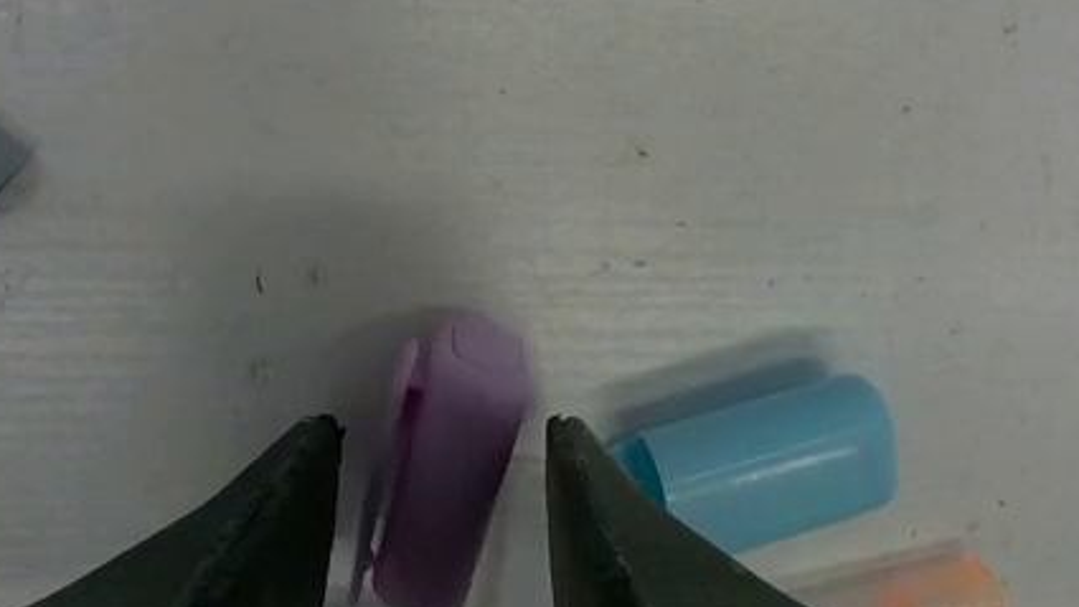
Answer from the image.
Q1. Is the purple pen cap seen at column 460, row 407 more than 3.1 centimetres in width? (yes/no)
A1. No

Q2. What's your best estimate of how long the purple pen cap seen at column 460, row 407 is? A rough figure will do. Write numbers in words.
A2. Four centimetres

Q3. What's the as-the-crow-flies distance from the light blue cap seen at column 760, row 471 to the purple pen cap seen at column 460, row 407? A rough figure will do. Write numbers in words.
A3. Five centimetres

